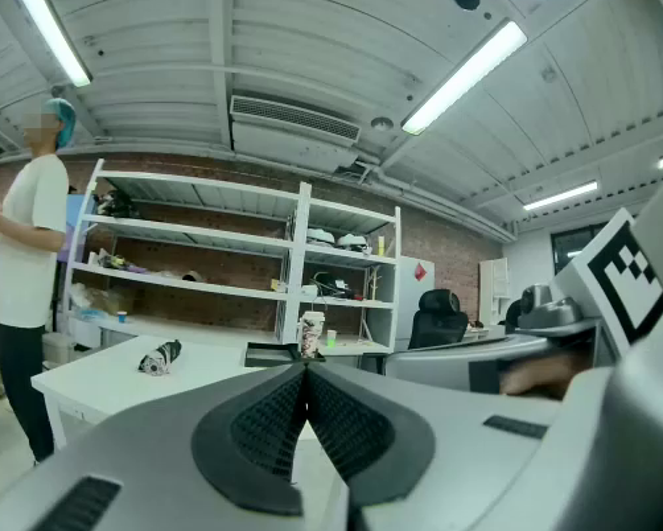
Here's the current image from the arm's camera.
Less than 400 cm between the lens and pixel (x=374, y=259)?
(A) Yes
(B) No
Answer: A
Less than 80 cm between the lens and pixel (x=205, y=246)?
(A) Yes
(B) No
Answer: B
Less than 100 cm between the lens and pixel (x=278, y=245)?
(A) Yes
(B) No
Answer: B
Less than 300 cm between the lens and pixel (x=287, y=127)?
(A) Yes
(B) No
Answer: A
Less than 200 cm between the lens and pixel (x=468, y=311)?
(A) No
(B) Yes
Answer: A
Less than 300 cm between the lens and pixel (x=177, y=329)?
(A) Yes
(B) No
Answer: A
